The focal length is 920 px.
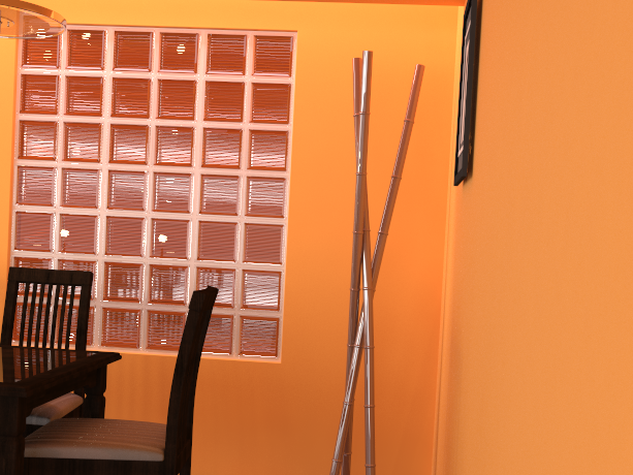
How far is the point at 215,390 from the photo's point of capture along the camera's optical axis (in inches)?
136

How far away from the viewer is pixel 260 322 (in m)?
3.46

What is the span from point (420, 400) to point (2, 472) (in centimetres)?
172

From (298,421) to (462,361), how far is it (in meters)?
1.45

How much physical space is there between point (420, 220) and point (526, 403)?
7.81 feet

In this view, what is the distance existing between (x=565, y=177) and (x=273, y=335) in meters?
2.66

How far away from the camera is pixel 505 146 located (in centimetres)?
143

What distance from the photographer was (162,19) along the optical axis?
3493 mm

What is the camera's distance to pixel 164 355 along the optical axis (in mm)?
3484

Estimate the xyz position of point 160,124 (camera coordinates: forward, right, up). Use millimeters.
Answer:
(3501, -592, 428)

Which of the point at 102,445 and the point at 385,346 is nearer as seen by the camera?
the point at 102,445

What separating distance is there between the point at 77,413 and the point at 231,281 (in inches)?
32.0

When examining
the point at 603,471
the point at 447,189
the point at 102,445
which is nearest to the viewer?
the point at 603,471

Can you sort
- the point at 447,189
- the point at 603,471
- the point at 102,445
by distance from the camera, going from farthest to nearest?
1. the point at 447,189
2. the point at 102,445
3. the point at 603,471

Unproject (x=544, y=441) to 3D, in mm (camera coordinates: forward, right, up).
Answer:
(889, 224, -200)

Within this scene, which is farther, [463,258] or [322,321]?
[322,321]

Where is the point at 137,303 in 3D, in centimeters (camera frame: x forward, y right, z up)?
(350, -68, -25)

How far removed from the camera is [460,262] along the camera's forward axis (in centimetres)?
240

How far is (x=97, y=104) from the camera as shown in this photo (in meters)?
3.53

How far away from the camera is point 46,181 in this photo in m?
3.55

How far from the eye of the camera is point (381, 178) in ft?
11.2

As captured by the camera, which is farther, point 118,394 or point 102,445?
point 118,394

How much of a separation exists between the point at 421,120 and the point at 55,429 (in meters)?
1.75
